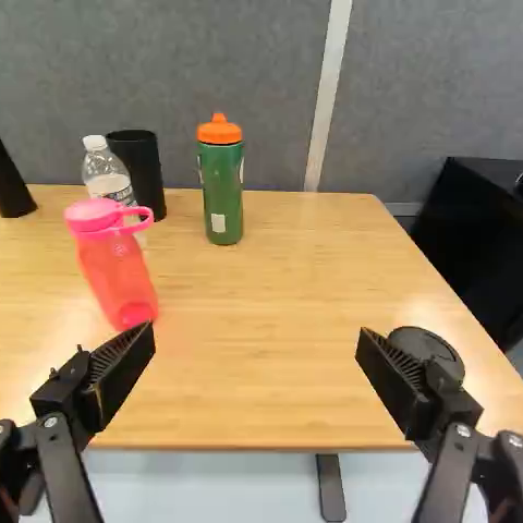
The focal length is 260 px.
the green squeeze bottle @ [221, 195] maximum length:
0.22 m
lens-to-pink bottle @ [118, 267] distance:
0.28 m
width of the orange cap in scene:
0.07 m
